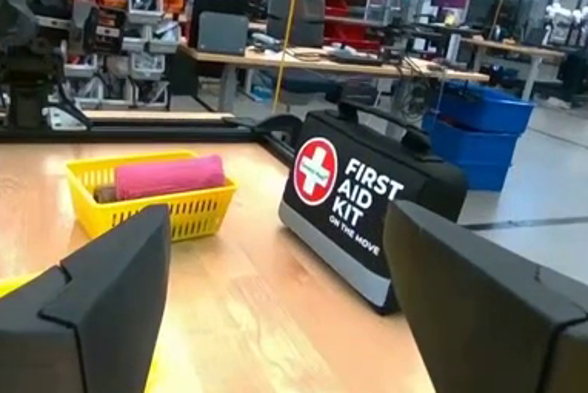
forward end effector travel left to the yellow tray at (197, 208) (centimeters)	33.7
sideways offset of the yellow tray at (197, 208) from fingertips (centimeters; positive means left)	4.3
